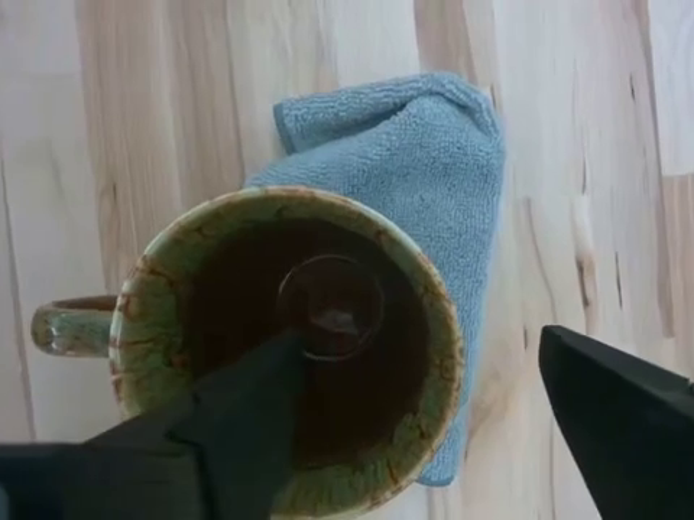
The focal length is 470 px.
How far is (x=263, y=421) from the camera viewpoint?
81mm

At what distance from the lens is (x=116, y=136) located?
25.1cm

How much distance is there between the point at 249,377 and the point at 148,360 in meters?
0.082

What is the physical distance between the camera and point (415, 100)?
0.218 metres

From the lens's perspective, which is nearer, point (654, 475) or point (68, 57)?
point (654, 475)

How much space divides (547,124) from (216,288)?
0.194 meters

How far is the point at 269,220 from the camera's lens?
0.157 m

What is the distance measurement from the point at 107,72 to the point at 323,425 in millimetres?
210

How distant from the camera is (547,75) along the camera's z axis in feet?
0.823

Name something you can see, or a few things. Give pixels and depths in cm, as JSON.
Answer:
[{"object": "brownish-gold mug", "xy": [391, 364], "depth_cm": 20.2}]

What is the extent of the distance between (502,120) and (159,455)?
0.802 feet

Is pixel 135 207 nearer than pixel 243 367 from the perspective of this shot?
No

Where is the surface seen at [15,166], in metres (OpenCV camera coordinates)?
(-0.170, -0.048, 0.250)

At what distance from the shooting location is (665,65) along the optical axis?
0.251 meters

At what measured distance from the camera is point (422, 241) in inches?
9.06

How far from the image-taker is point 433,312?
0.452 feet

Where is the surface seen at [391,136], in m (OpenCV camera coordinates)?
(0.020, -0.056, 0.213)

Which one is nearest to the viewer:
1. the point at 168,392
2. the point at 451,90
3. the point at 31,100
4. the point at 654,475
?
the point at 654,475
